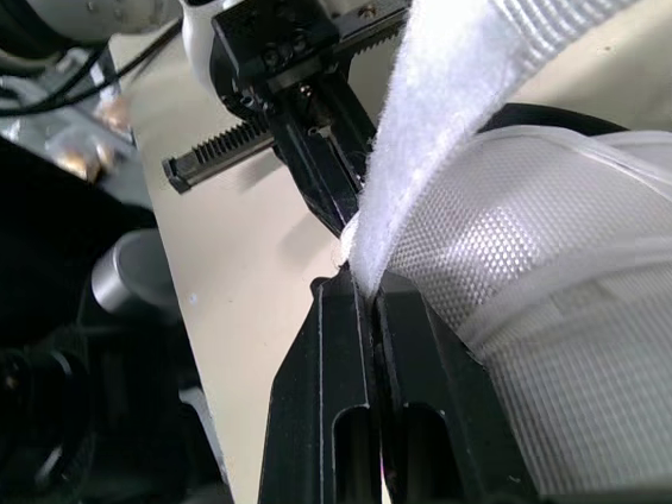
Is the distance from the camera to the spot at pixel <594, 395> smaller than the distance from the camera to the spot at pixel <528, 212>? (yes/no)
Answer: yes
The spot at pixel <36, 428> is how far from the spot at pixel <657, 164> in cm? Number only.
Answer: 34.2
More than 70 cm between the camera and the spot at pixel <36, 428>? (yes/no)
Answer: no
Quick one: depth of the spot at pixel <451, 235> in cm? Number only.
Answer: 10.4
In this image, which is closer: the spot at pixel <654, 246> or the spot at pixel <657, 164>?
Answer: spot at pixel <654, 246>
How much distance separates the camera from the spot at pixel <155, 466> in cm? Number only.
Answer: 30.8
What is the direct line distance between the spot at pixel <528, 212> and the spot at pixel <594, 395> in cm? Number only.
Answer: 4.0
